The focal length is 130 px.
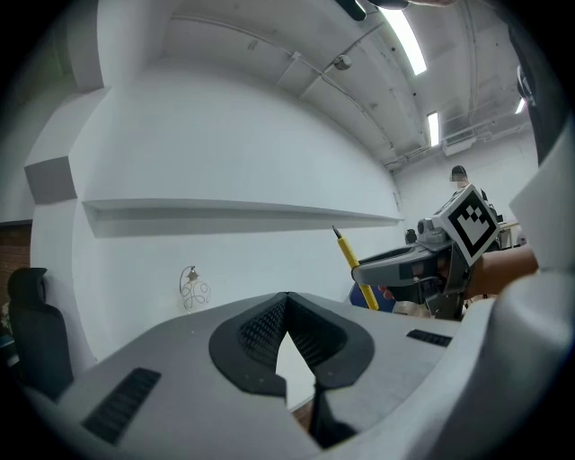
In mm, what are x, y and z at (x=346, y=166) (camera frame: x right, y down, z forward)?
(722, -750, 1488)

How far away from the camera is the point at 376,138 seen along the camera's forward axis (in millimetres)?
2114

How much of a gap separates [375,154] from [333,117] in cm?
160.5

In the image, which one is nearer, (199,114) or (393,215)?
(199,114)

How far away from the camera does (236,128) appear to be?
758mm

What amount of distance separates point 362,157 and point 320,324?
2.65 metres

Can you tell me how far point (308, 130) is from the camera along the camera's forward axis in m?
1.23

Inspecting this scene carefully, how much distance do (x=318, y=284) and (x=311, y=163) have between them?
1030 millimetres

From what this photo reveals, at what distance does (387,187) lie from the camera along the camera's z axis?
2546 mm

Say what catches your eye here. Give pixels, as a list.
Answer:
- knife (348, 252)

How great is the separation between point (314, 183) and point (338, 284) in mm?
941

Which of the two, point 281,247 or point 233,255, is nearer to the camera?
point 233,255

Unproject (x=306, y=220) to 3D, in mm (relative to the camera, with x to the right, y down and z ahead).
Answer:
(166, -64, 1118)

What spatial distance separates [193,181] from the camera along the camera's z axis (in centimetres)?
55.8

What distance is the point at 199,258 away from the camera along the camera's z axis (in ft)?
2.12

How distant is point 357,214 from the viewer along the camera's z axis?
55.92 inches

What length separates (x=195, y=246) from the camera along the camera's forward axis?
647mm

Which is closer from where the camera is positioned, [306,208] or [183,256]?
[183,256]
